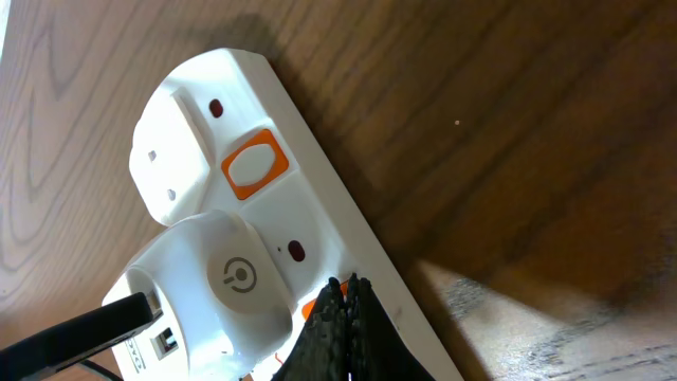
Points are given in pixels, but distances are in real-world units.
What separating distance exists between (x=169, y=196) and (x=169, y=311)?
58 millimetres

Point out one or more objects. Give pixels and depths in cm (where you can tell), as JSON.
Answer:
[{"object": "orange switch", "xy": [308, 310]}, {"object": "socket", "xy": [317, 228], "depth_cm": 10.6}]

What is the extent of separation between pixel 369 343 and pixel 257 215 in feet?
0.197

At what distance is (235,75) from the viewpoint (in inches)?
4.52

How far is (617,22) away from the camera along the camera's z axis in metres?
0.075

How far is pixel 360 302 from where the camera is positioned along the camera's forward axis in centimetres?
8.0

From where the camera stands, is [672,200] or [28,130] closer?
[672,200]

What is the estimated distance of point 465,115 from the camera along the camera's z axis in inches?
3.76

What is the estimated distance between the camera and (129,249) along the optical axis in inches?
8.76

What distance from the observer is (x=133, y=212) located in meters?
0.212

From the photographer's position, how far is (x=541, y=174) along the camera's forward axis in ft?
0.287

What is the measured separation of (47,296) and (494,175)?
430 mm

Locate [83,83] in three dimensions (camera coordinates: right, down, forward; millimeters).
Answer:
(-165, -69, 222)

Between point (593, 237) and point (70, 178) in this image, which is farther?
point (70, 178)

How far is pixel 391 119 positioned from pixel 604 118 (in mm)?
54

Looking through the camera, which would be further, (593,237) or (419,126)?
(419,126)

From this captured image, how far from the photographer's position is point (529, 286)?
0.093 m

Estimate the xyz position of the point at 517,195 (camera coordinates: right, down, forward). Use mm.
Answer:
(49, 2, 91)
